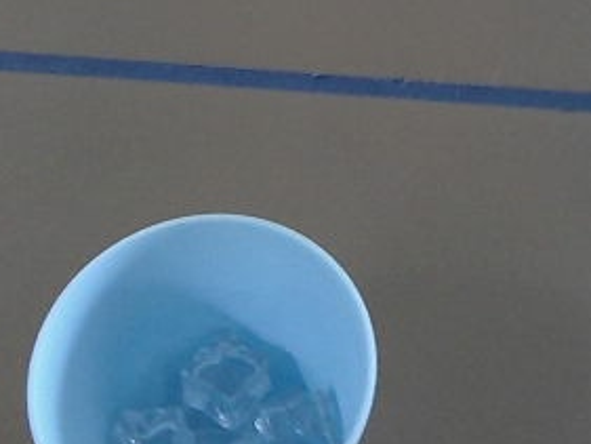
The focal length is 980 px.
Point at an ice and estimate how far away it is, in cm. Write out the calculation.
Pixel: (228, 379)
Opposite edges: (192, 359), (260, 402)
Span in the image = √((260 − 192)² + (402 − 359)²) = 80 px
Physical span ≈ 2.2 cm
Distance = focal length × physical span ÷ span in the image = 980 × 2.2 ÷ 80 = 26.9 cm
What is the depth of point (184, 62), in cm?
37.0
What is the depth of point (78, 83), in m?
0.362
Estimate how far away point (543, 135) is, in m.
0.353
